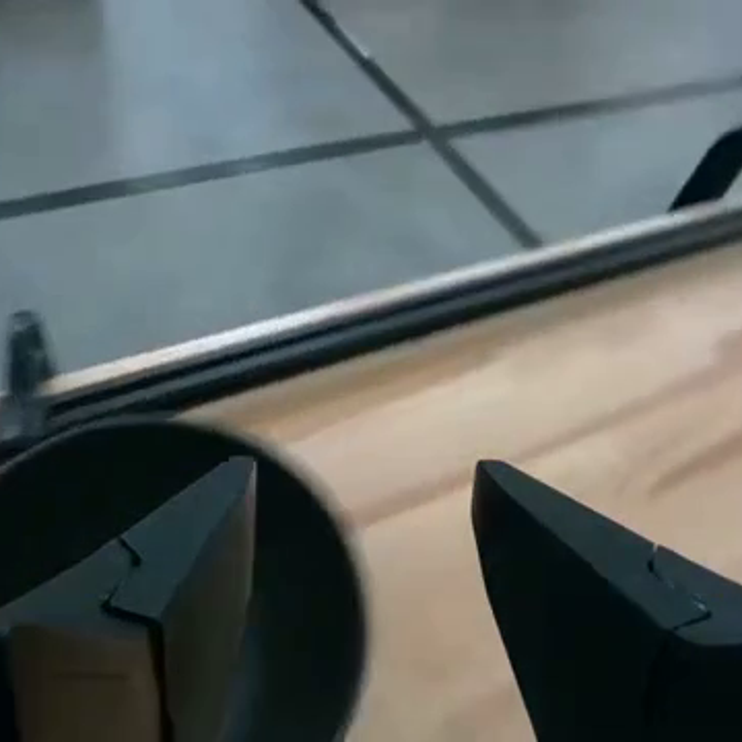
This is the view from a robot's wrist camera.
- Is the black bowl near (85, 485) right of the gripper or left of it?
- Left.
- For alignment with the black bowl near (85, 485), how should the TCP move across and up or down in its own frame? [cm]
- Left 10.2 cm, then down 7.5 cm.
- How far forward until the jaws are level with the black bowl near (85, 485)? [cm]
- About 13.6 cm.
